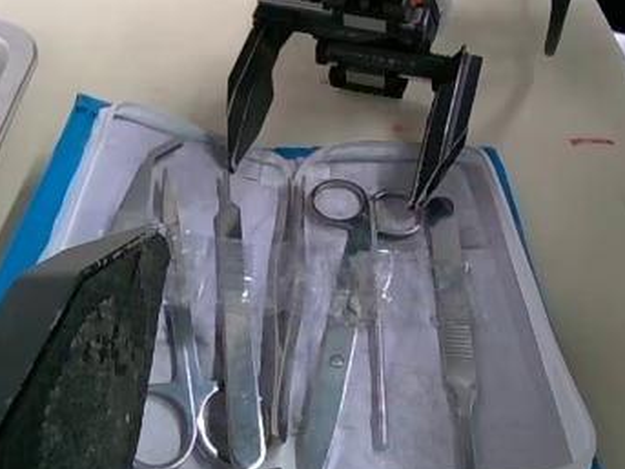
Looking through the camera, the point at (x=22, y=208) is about 29.9 centimeters away.
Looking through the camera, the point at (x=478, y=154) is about 30.7 centimeters away.
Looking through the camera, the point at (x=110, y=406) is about 8.0 centimeters away.
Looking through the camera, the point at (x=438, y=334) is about 24.5 centimeters away.
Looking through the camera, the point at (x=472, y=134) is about 33.5 centimeters away.
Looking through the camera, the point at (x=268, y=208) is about 28.9 centimeters away.
